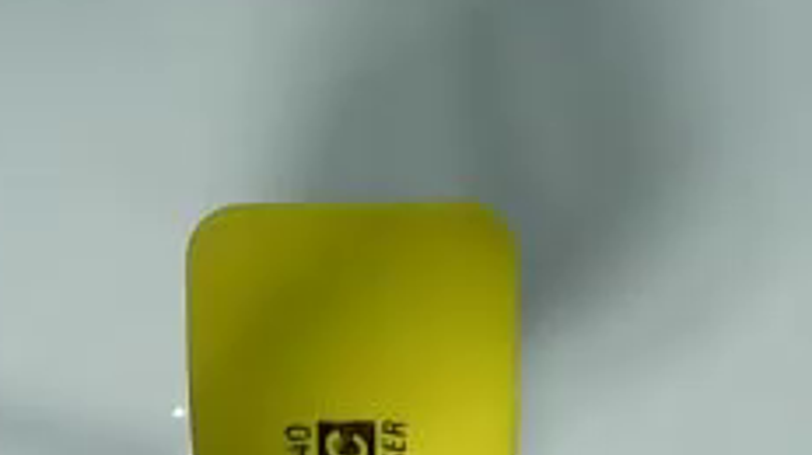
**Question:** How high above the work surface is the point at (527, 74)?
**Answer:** 0.0 cm

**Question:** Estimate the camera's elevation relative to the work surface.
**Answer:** 18.2 cm

